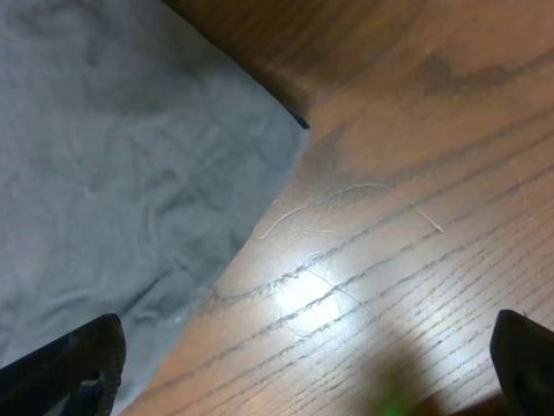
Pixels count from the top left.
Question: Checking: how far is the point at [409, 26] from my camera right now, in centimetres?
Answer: The depth is 17.1 centimetres.

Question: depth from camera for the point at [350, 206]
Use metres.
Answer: The depth is 0.196 metres.

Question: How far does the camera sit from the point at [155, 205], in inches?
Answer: Somewhere near 8.2 inches.

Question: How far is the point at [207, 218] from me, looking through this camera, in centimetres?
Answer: Roughly 20.7 centimetres.

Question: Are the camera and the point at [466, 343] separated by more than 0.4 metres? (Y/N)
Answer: N.

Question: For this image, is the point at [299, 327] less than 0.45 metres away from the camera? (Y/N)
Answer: Y.

